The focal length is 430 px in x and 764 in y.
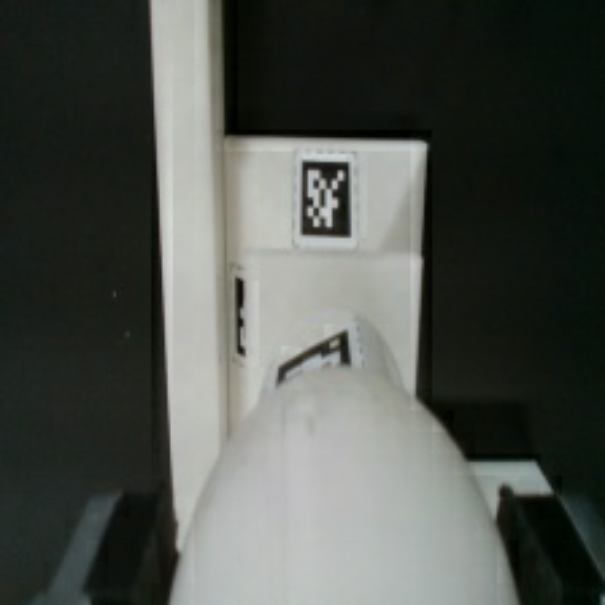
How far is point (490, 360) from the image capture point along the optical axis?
0.204 meters

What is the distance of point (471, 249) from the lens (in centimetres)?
19.5

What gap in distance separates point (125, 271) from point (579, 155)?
205 mm

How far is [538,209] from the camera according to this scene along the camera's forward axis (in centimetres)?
19.2

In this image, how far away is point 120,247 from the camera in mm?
194

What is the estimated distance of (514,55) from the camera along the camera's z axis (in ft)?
0.597

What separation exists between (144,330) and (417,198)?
0.423 ft

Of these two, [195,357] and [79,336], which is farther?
[79,336]

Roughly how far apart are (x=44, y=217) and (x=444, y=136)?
0.587 feet

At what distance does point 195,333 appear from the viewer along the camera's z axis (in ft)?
0.553

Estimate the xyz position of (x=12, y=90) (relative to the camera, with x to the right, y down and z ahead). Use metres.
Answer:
(-0.127, -0.050, 0.183)

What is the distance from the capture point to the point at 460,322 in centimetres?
20.1

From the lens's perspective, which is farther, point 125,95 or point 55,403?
point 55,403

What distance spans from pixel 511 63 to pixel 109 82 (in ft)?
0.563

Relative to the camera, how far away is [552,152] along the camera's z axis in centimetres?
18.8

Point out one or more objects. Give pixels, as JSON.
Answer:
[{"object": "bulb", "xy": [325, 474]}]

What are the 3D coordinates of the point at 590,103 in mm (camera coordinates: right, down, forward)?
(123, -47, 185)
